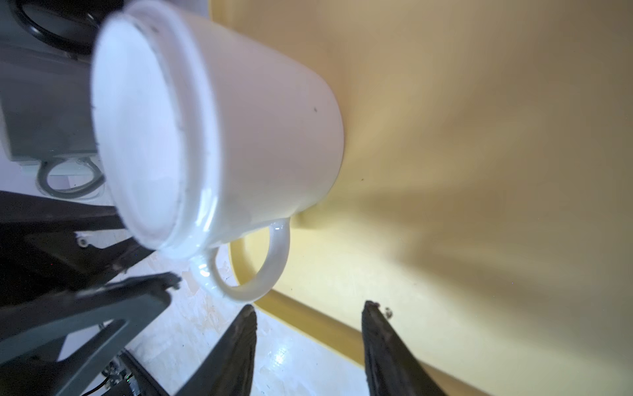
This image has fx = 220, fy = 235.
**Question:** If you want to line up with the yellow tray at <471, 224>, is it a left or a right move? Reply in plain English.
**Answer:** In the photo, the yellow tray at <471, 224> is found to the right of the gripper.

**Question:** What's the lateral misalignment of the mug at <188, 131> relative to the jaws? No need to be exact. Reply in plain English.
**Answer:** To be in line with the mug at <188, 131>, the fingertips should slide 3 cm to the left.

